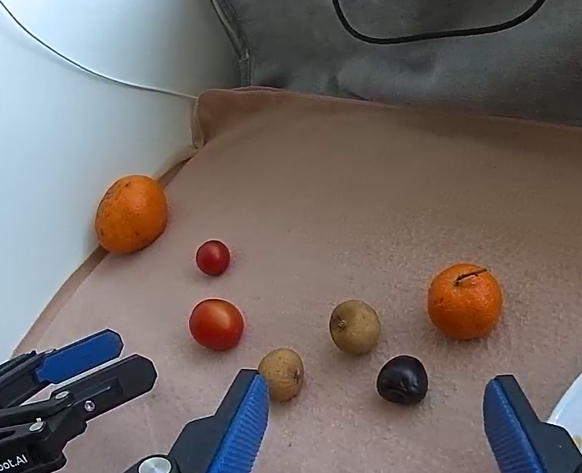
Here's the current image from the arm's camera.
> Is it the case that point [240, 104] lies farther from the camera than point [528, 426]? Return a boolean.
true
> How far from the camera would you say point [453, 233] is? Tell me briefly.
Roughly 25.4cm from the viewpoint.
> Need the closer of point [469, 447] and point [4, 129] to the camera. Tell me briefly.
Point [469, 447], I think.
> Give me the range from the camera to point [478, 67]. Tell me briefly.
Roughly 26.5cm.
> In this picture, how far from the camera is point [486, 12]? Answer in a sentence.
The depth is 23.9cm.
